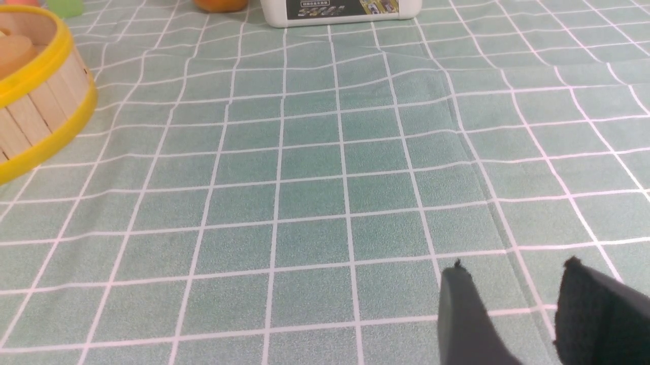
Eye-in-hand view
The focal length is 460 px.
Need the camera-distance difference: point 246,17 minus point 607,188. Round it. 0.28 m.
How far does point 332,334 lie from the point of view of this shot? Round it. 0.25 m.
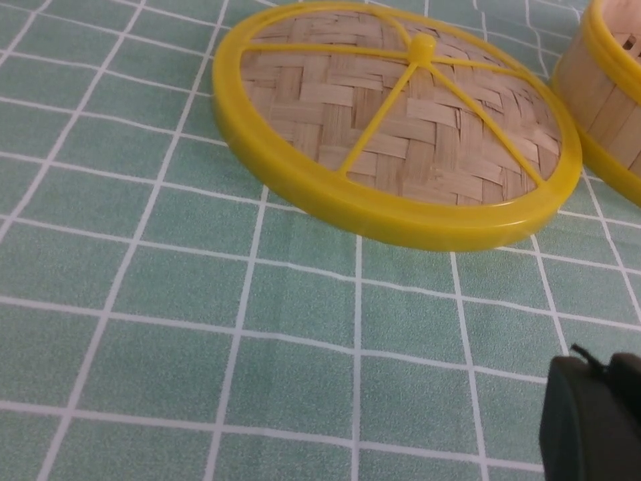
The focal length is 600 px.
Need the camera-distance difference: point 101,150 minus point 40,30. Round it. -0.06 m.
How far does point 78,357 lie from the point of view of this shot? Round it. 0.22 m.
